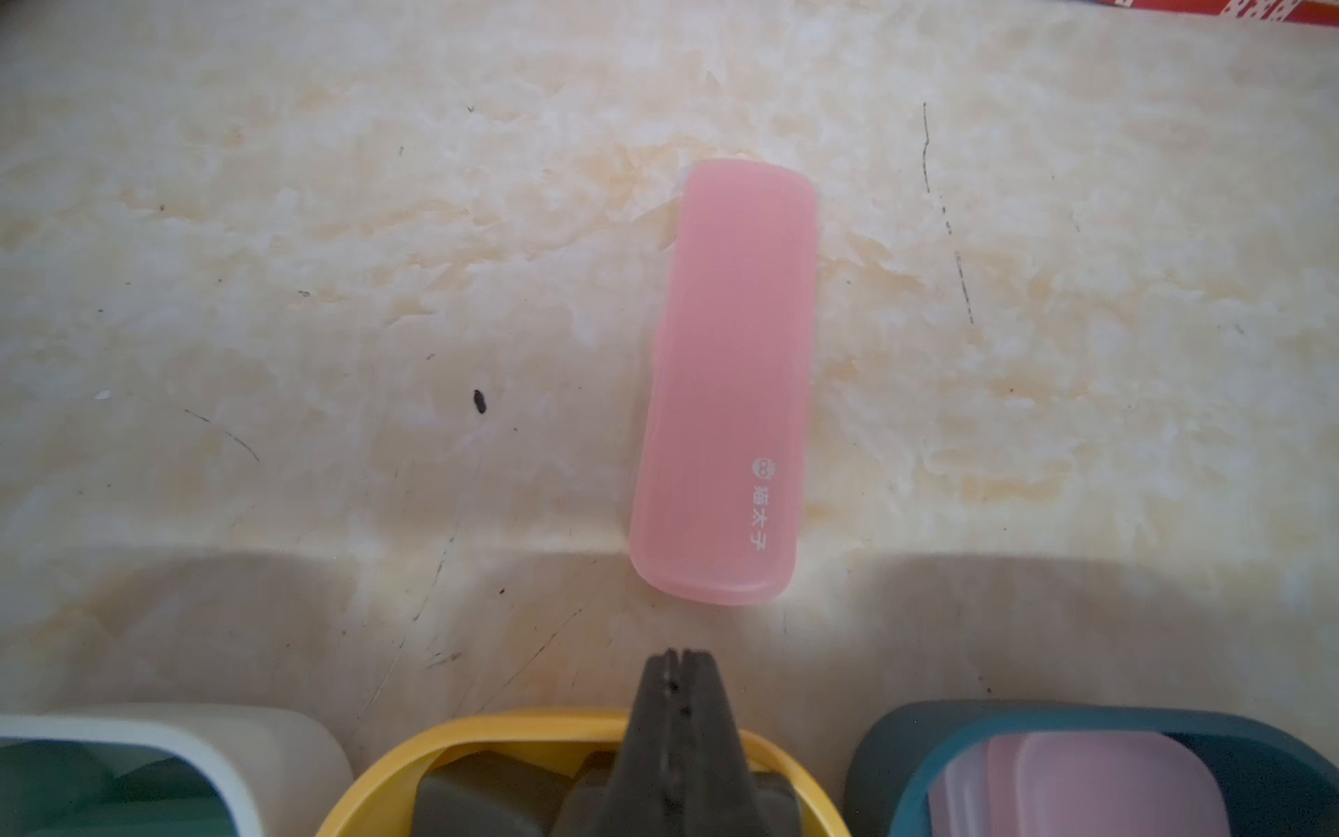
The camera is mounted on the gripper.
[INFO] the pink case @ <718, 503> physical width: 75mm
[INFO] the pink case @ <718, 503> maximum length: 215mm
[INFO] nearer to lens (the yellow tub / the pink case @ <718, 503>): The yellow tub
